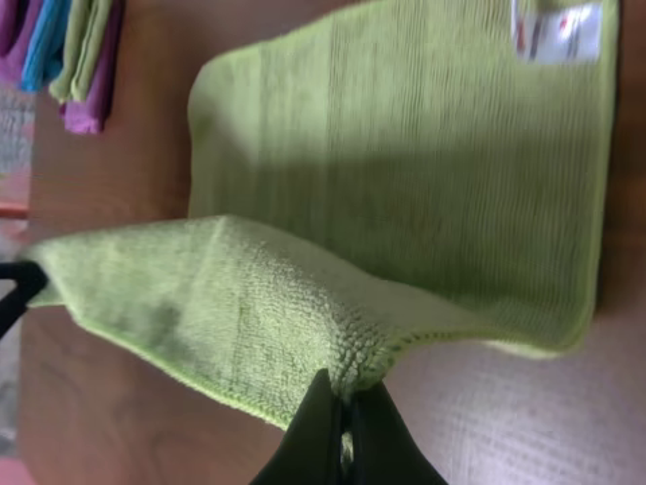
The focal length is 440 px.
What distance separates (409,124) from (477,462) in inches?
6.17

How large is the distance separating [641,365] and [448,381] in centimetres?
7.6

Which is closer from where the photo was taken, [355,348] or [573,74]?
[355,348]

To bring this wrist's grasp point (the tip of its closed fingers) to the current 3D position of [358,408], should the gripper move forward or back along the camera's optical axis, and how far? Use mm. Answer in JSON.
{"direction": "back", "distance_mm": 21}

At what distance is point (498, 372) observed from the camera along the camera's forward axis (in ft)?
0.583

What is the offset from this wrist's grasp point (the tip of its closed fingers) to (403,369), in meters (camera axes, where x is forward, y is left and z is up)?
(0.118, -0.036, -0.028)

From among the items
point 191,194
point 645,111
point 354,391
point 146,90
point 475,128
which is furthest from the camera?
point 146,90

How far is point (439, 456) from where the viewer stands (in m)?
0.197

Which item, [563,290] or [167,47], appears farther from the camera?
[167,47]

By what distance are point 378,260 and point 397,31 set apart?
117 millimetres

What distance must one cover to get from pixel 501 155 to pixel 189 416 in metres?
0.320

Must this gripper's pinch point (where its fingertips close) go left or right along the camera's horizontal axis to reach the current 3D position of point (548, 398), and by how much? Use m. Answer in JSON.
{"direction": "right", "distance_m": 0.083}

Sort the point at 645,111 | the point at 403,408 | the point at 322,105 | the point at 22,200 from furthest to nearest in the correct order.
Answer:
the point at 22,200
the point at 322,105
the point at 403,408
the point at 645,111

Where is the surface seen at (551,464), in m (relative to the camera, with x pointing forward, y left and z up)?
(0.162, -0.087, -0.084)

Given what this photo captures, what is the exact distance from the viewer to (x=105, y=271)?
0.841 feet

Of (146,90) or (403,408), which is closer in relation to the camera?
(403,408)

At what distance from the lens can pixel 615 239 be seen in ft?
0.487

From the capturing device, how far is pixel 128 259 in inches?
9.73

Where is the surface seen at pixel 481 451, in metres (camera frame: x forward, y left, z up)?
(0.182, -0.067, -0.089)

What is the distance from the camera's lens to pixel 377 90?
0.750 feet

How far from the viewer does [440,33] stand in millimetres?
201

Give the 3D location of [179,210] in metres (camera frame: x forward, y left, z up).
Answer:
(0.388, 0.125, 0.028)

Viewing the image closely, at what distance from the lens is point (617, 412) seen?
147 mm

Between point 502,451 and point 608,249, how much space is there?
91 millimetres

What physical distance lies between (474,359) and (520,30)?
139mm

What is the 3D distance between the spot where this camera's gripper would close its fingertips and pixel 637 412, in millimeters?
116

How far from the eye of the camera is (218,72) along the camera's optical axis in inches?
13.45
